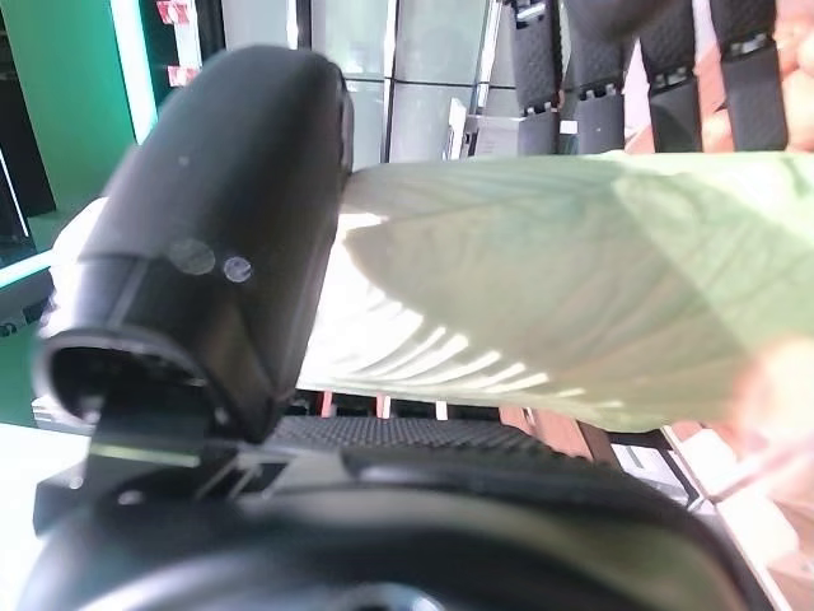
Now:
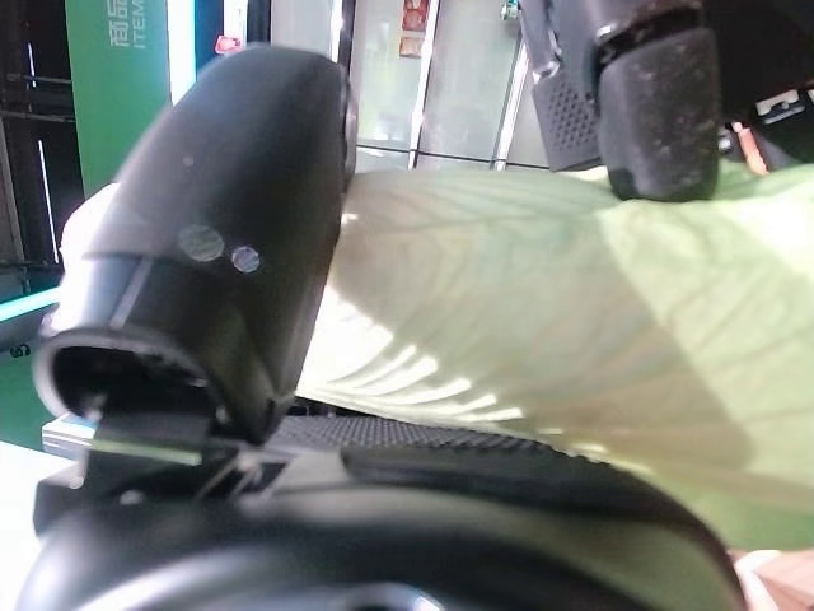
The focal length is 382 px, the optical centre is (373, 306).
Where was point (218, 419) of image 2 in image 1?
on the gripper
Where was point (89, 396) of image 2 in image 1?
on the gripper
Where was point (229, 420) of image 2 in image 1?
on the gripper
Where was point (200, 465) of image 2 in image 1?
on the gripper
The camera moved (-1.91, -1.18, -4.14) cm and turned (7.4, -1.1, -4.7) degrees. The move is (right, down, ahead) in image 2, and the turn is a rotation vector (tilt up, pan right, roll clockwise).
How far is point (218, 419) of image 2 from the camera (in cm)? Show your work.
Match in image 1: it moves with the camera, so can't triangulate
Depth ≈ 5.6 cm
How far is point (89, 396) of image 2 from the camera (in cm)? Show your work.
Match in image 1: it moves with the camera, so can't triangulate
Depth ≈ 5.8 cm
